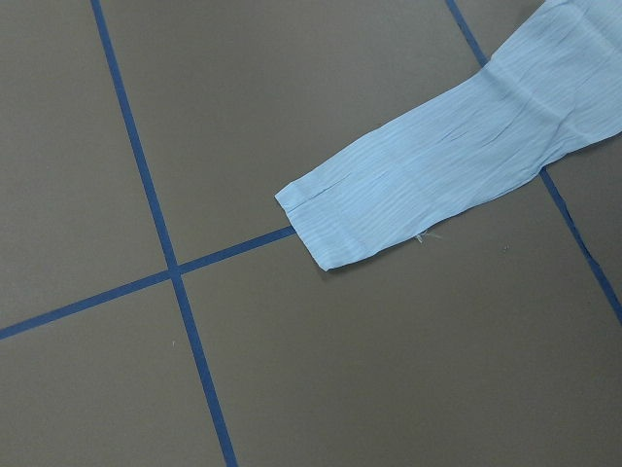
Comparing the spot at pixel (50, 19) with the spot at pixel (219, 340), the object at greater depth is the spot at pixel (50, 19).
Looking through the camera, the spot at pixel (493, 418) is about 423 millimeters away.
The estimated depth of the spot at pixel (209, 214) from the camera is 476 millimeters.
The real-world distance between the spot at pixel (50, 19) and the spot at pixel (213, 208) is approximately 318 millimeters.
In this image, the depth of the spot at pixel (512, 193) is roughly 480 millimeters.
Relative to the camera, the spot at pixel (213, 208) sits at a depth of 478 millimeters.
In this image, the depth of the spot at pixel (50, 34) is roughly 534 millimeters.
